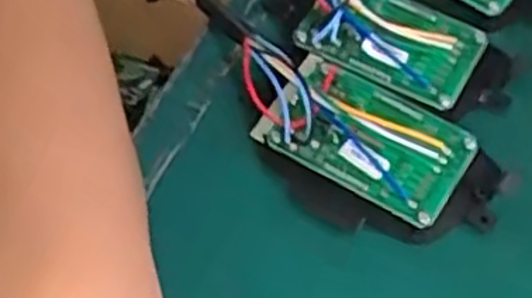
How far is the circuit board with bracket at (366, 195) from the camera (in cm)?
36.0
